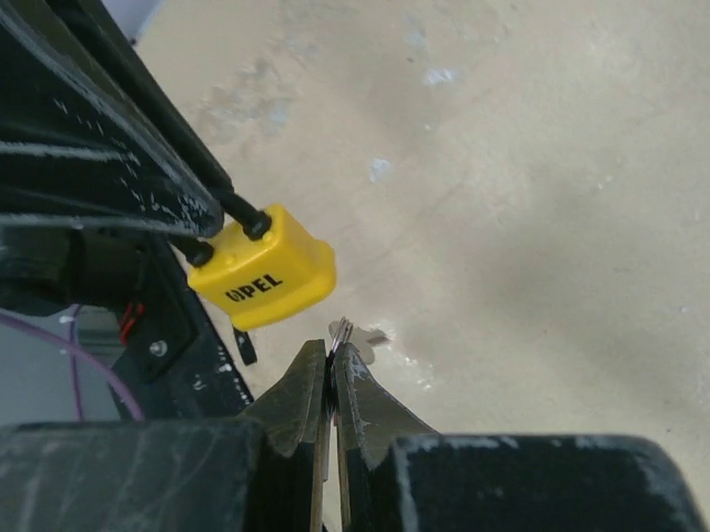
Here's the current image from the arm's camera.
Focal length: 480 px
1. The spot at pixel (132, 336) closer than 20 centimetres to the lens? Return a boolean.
false
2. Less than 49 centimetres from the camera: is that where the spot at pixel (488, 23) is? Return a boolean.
true
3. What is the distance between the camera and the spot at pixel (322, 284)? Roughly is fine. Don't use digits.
eighteen centimetres
